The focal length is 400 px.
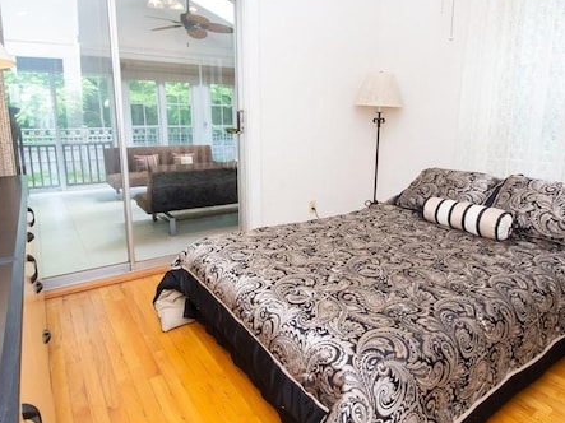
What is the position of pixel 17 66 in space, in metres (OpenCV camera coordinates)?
(-1.63, -0.90, 2.57)

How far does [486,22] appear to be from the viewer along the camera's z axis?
2874mm

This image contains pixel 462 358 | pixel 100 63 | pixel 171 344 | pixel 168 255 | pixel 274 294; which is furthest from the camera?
pixel 168 255

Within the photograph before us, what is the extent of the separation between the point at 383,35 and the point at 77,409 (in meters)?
3.75

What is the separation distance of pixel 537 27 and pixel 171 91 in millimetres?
2616

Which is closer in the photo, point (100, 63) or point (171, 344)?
point (171, 344)

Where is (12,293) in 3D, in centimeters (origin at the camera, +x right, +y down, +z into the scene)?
(-63, 19, 100)

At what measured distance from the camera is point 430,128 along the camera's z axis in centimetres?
351

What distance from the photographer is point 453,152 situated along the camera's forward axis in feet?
10.9

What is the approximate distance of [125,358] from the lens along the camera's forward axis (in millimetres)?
2142

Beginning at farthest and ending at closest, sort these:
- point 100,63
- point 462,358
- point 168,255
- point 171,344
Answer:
point 168,255
point 100,63
point 171,344
point 462,358

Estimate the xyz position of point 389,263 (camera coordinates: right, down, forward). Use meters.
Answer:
(0.52, 0.25, 1.93)

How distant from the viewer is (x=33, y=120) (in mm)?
2672

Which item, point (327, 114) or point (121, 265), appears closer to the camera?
point (121, 265)

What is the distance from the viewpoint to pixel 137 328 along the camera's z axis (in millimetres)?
2428

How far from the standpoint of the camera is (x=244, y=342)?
1756 millimetres

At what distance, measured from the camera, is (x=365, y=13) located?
374 cm

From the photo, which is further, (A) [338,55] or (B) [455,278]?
(A) [338,55]

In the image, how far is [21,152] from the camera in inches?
106

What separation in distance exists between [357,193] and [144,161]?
2123 millimetres

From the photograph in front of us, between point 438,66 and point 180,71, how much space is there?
2128 millimetres

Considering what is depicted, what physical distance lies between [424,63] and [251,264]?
2589 mm

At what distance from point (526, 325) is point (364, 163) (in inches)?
105
